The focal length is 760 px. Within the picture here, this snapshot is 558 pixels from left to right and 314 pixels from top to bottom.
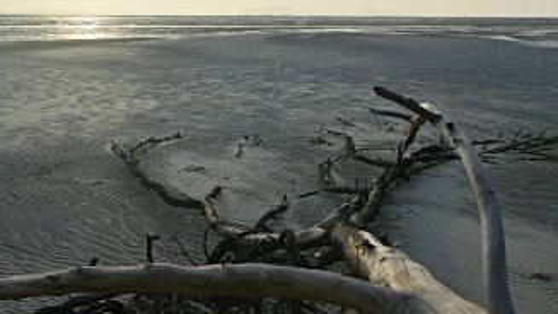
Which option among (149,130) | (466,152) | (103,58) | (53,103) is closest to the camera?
(466,152)

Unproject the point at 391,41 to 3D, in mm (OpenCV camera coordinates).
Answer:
(5447, -5570, 36540)

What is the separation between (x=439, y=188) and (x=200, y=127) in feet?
17.3

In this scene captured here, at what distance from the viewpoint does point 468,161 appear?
374 cm

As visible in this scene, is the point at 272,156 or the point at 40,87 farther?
the point at 40,87

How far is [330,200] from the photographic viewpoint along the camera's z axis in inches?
337

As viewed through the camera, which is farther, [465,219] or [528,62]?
[528,62]

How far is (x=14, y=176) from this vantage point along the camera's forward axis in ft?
30.5

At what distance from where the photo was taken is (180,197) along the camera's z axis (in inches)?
321

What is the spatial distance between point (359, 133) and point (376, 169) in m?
2.70

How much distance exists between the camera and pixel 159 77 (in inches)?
789

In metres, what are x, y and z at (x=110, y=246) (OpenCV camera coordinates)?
(-1.54, 0.82, 6.94)

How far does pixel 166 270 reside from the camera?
3.33 m

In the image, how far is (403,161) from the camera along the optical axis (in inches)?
268

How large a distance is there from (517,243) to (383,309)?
4283 mm

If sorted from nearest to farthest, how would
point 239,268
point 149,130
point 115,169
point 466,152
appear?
point 239,268 → point 466,152 → point 115,169 → point 149,130

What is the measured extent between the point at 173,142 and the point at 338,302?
8786 millimetres

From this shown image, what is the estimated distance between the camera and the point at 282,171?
32.9 feet

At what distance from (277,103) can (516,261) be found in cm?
1000

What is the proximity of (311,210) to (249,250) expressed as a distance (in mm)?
3565

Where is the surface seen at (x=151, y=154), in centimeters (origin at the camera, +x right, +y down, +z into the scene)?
(-183, -4, 1084)

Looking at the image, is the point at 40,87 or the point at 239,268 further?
the point at 40,87

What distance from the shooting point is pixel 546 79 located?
21096 mm
